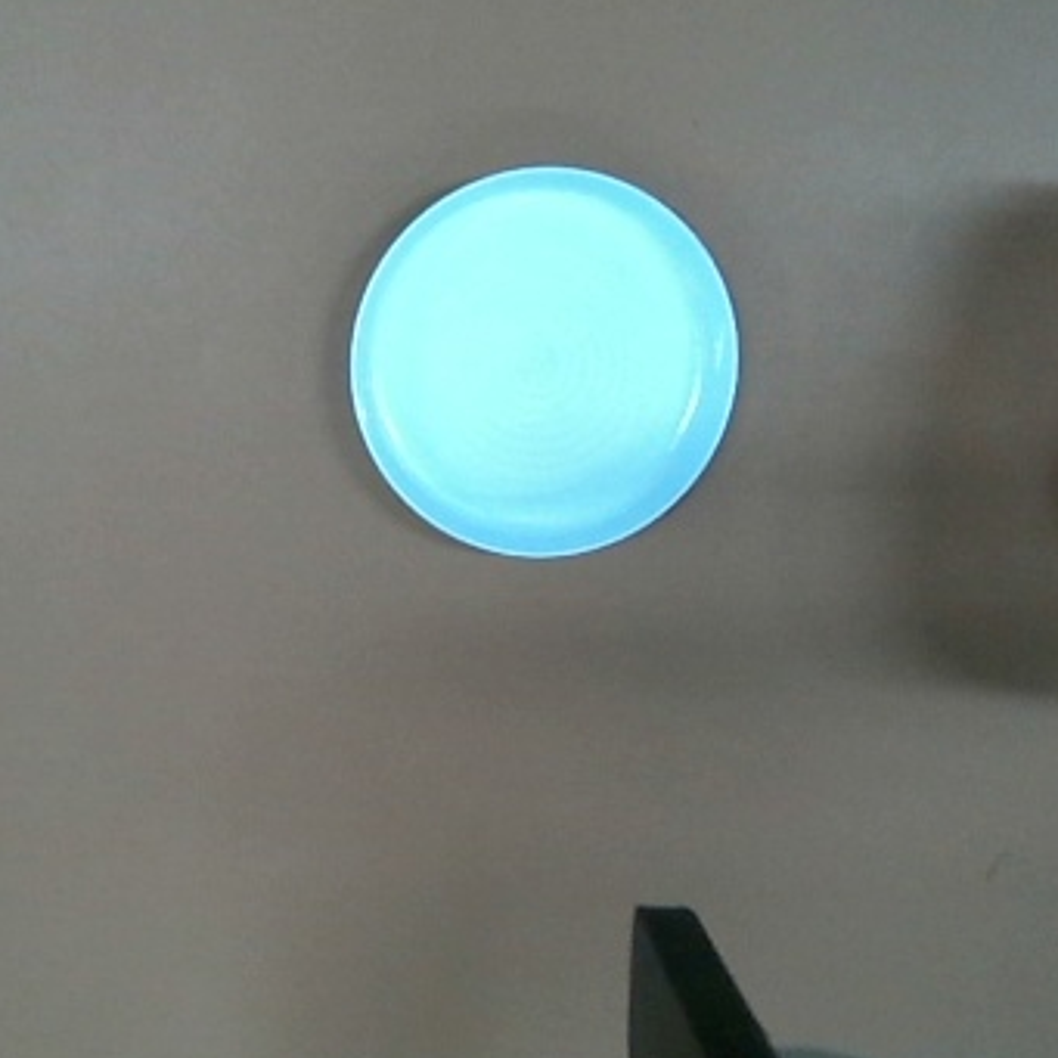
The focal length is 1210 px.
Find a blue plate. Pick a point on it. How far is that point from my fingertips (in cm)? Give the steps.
Where the fingertips would meet: at (275, 973), depth ≈ 16.4 cm
Blue plate: at (544, 364), depth ≈ 58.5 cm
Forward = object depth - fingertip depth = 58.5 - 16.4 = 42.1 cm
Right of the fingertips ≈ 10.4 cm
Down from the fingertips ≈ -13.7 cm
Distance = √(forward² + right² + down²) = √(42.1² + 10.4² + (-13.7)²) = 45.5 cm
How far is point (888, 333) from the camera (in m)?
0.591
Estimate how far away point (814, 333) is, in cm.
59.1
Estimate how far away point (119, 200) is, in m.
0.574
